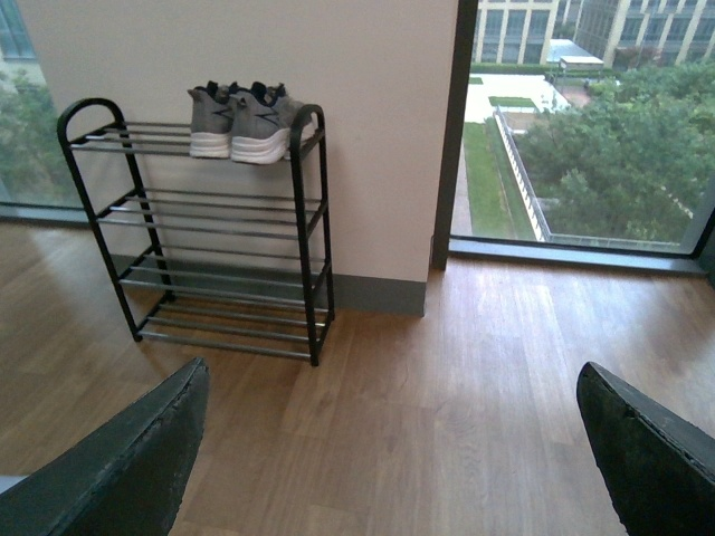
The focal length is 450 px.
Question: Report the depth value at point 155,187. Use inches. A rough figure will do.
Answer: 42 in.

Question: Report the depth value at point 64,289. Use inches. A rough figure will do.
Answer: 55 in.

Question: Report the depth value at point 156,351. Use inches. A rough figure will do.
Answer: 45 in.

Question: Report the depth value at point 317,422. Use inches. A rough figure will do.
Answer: 37 in.

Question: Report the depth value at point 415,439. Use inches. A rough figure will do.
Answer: 35 in.

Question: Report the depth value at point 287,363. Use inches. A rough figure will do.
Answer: 42 in.

